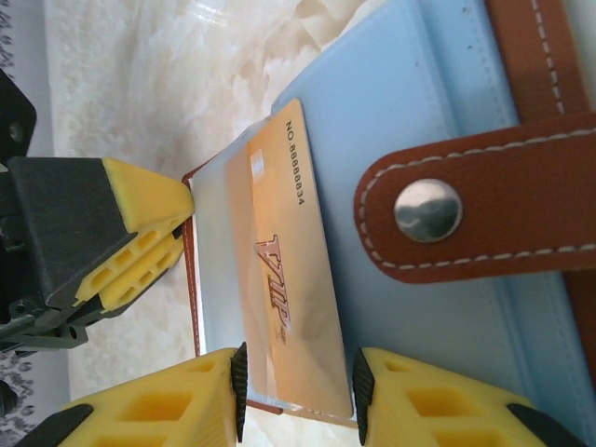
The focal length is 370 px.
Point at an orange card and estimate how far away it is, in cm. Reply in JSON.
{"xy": [284, 280], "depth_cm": 11.0}
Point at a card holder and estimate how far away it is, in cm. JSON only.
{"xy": [484, 199], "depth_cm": 5.6}
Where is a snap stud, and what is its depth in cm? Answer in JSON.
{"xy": [427, 209], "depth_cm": 5.9}
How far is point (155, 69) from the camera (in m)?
0.217
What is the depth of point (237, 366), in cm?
8.7
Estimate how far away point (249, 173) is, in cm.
12.7
